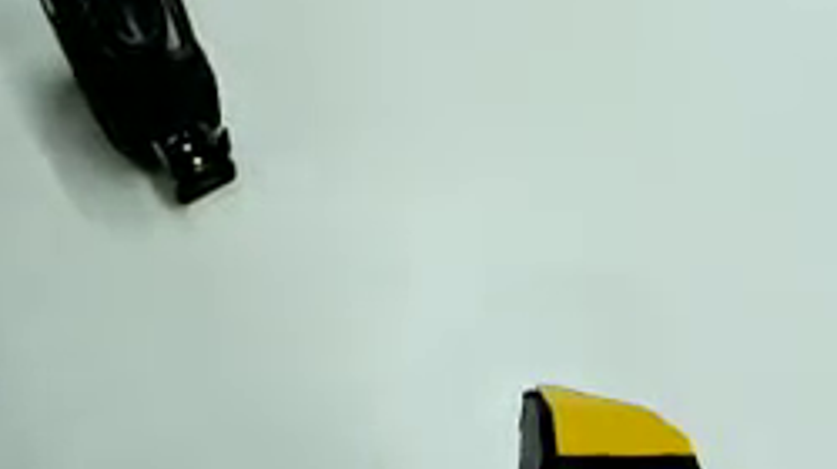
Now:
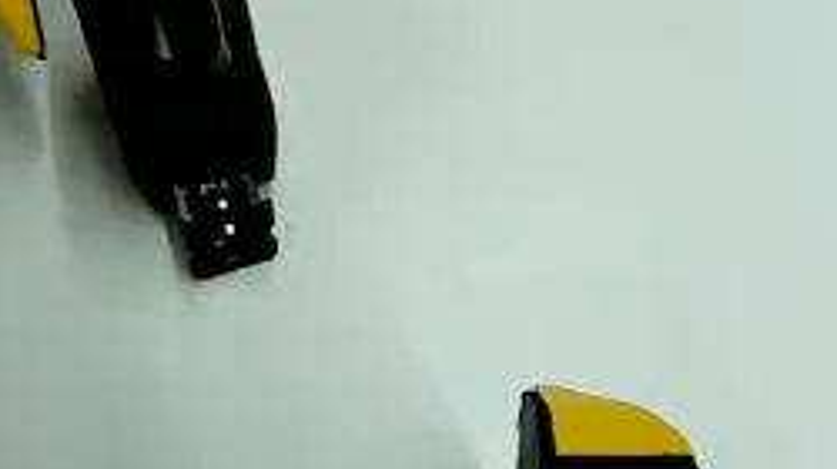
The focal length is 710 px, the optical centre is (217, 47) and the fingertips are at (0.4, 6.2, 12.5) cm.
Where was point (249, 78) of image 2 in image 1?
[193, 57]
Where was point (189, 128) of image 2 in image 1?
[151, 100]
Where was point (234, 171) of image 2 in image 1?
[191, 123]
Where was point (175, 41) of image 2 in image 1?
[142, 27]
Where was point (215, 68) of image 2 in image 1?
[169, 48]
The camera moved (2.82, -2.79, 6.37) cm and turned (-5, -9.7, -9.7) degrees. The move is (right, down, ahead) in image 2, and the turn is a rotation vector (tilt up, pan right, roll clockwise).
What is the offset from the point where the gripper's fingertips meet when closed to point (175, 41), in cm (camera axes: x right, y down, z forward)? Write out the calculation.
Same point in image 1: (142, 27)
Lens distortion: small
Without the rotation = (142, 27) rotated by (5, 9.7, 9.7) degrees = (272, -37)
Shift in x = 272 - 175 = 97 px
Pixels from centre = 272 - 217 = 55 px
Depth = (focal length × move right - pixels from centre × move ahead) / shift = (710 × 2.82 - 55 × 6.37) / 97 = (2002.2 - 350.35) / 97 = 1651.85 / 97 = 17.0 cm
Right of the camera = (x - centre x) × depth / focal length = (175 - 217) × 17.0 / 710 = -1.0 cm
Down from the camera = (y - centre y) × depth / focal length = (41 - 47) × 17.0 / 710 = -0.1 cm
From the fingertips = (right, down, depth) - fingertips = (-1.0, -0.1, 17.0) - (0.4, 6.2, 12.5) = (-1.4, -6.3, 4.5) cm
Between the fingers? no
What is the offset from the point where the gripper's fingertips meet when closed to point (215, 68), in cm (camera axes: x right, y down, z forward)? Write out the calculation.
Same point in image 1: (169, 48)
Lens distortion: small
Without the rotation = (169, 48) rotated by (5, 9.7, 9.7) degrees = (295, -12)
Shift in x = 295 - 215 = 80 px
Pixels from centre = 295 - 217 = 78 px
Depth = (focal length × move right - pixels from centre × move ahead) / shift = (710 × 2.82 - 78 × 6.37) / 80 = (2002.2 - 496.86) / 80 = 1505.34 / 80 = 18.8 cm
Right of the camera = (x - centre x) × depth / focal length = (215 - 217) × 18.8 / 710 = -0.1 cm
Down from the camera = (y - centre y) × depth / focal length = (68 - 47) × 18.8 / 710 = 0.6 cm
From the fingertips = (right, down, depth) - fingertips = (-0.1, 0.6, 18.8) - (0.4, 6.2, 12.5) = (-0.5, -5.6, 6.3) cm
Between the fingers? no
